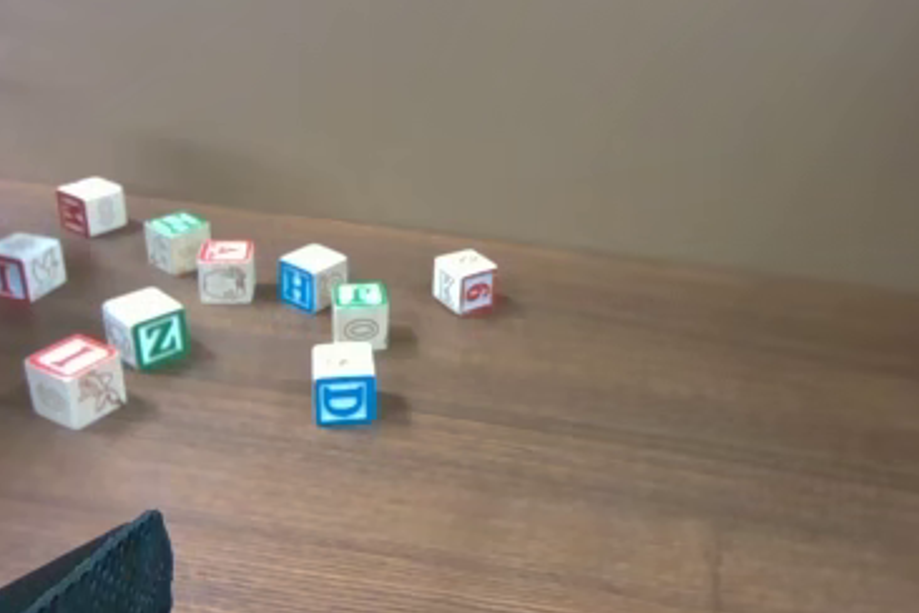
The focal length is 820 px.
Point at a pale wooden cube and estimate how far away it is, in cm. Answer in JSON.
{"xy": [89, 197], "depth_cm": 54.5}
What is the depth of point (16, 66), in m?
0.598
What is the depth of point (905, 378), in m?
0.500
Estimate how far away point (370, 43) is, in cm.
57.4
